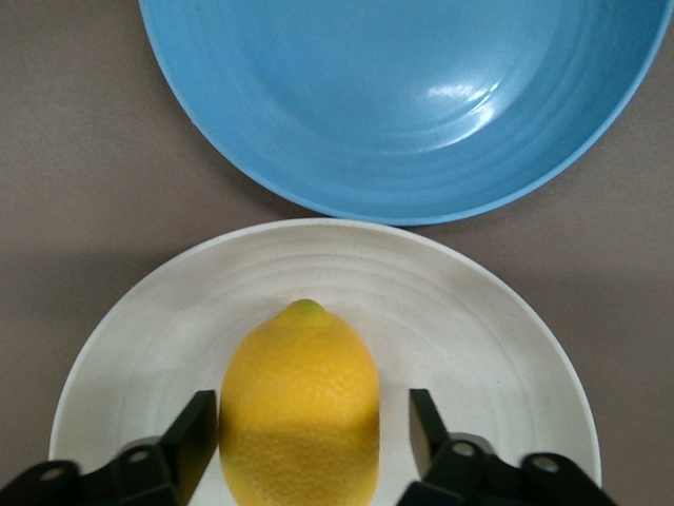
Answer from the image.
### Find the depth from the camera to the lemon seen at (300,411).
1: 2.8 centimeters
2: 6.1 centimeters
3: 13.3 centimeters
3: 13.3 centimeters

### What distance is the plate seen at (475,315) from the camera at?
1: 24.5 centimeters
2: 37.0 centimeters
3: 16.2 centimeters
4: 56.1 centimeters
3: 16.2 centimeters

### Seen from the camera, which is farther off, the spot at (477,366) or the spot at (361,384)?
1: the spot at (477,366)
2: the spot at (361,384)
1: the spot at (477,366)

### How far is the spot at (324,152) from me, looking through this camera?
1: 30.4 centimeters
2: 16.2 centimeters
2: 16.2 centimeters

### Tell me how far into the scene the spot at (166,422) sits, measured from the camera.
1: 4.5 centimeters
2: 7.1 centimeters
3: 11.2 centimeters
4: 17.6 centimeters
4: 17.6 centimeters

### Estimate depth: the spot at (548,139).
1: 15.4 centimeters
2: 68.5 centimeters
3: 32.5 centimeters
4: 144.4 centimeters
1: 15.4 centimeters

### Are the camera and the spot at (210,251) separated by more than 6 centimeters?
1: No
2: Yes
2: Yes

